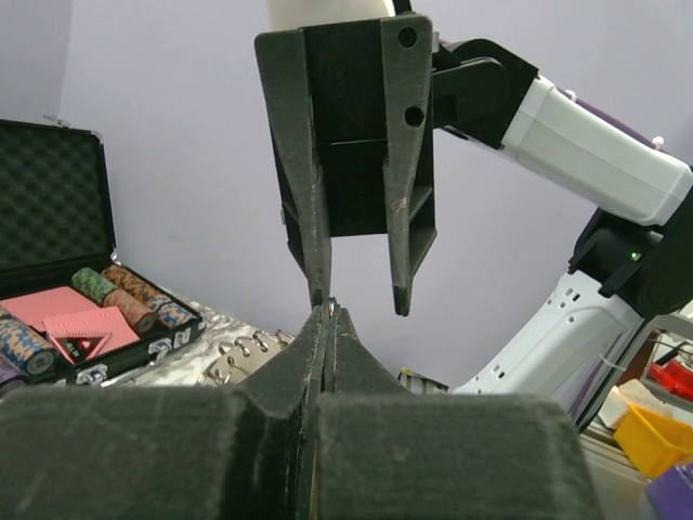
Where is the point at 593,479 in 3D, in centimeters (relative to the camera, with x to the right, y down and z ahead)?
(40.3, 35.3, 69.1)

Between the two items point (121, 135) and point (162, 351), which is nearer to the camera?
point (162, 351)

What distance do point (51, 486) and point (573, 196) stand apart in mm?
722

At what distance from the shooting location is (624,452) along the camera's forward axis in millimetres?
803

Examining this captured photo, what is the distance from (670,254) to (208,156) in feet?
2.17

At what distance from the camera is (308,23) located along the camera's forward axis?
0.19 m

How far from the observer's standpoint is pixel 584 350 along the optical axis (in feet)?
1.31

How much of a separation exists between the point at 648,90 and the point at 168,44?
72.4 cm

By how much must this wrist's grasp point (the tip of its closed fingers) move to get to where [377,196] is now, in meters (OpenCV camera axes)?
(0.021, -0.054, 0.068)

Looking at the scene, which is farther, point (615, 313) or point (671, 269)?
point (615, 313)

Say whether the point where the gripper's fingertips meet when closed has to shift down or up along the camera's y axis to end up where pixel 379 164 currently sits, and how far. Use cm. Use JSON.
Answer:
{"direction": "up", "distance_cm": 6.8}

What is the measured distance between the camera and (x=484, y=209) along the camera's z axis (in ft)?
2.20

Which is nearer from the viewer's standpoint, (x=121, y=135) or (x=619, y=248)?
(x=619, y=248)

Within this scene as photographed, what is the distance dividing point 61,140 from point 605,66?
2.584 ft

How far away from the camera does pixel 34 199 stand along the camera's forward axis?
1.968 ft

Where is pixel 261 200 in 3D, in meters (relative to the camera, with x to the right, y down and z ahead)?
(-0.152, -0.111, 0.735)

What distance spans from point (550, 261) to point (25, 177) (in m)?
0.79

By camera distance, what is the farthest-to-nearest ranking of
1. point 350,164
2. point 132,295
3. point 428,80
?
point 132,295 > point 350,164 > point 428,80

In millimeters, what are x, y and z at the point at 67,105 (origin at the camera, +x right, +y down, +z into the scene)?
(-502, -284, 746)

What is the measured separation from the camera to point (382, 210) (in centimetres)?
22.0

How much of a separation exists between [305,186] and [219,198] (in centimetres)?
62.1

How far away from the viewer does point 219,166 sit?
2.397 ft

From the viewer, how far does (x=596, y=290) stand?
385mm

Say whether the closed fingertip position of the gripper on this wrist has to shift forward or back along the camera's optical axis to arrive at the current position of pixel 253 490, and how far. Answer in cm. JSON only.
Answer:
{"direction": "back", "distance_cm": 10.3}

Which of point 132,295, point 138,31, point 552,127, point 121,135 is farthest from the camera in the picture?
point 121,135

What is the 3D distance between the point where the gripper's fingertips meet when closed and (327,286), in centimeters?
1.8

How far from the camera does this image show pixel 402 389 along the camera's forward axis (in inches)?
3.08
